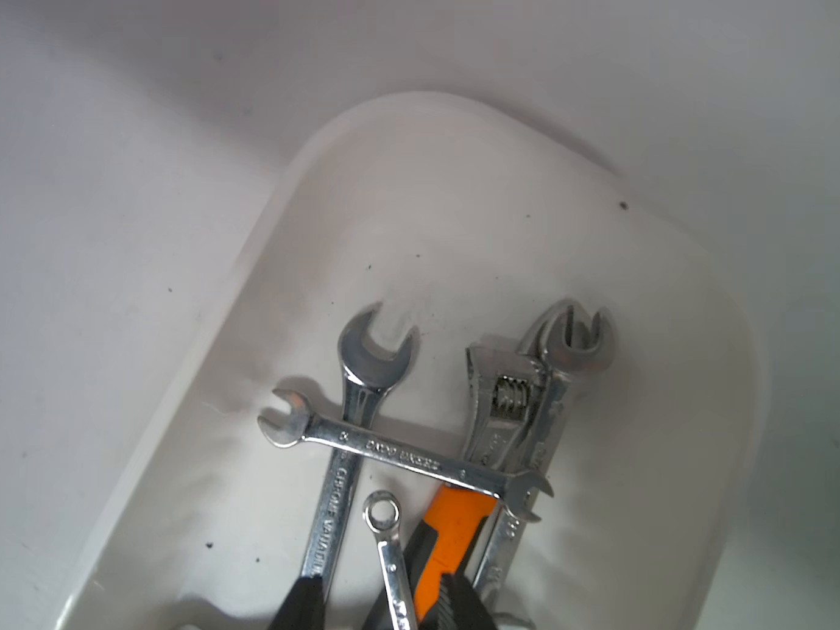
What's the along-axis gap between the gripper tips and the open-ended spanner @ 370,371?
93mm
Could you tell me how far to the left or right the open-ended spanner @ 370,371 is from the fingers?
3mm left
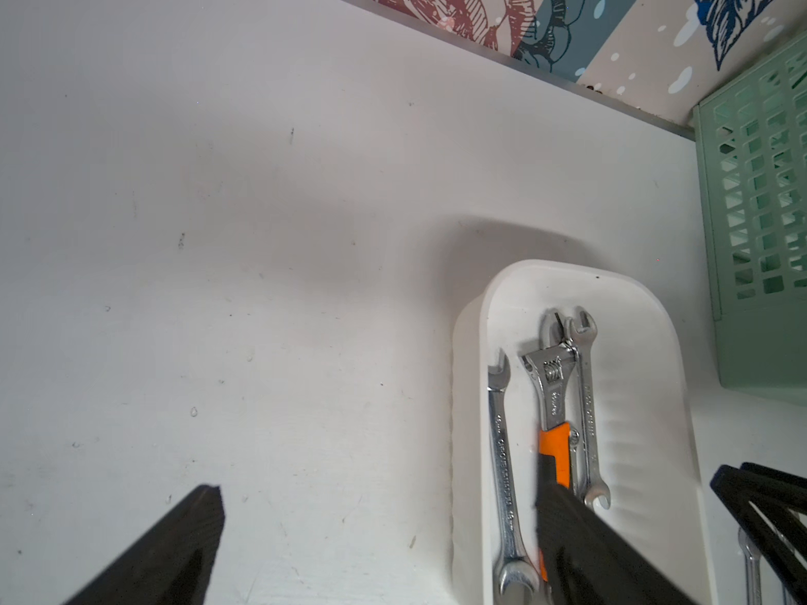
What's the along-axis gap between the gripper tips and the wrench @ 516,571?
79mm
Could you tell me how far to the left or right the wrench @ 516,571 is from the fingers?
97mm right
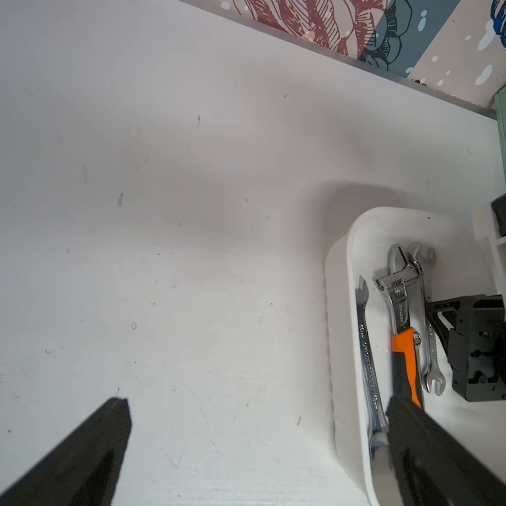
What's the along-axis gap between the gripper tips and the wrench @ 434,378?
142mm
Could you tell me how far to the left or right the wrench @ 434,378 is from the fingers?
181mm right
